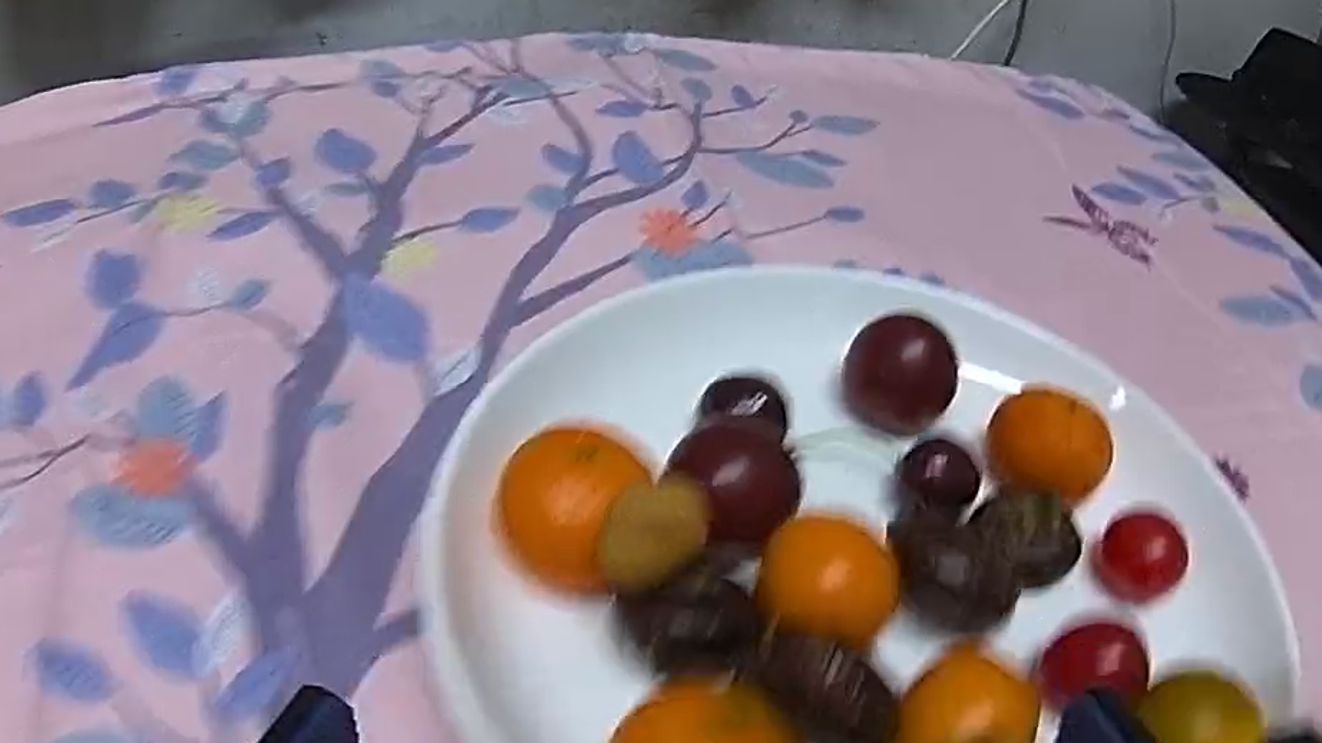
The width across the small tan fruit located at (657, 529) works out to 2.9 cm.
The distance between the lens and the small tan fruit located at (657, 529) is 21.1 cm.
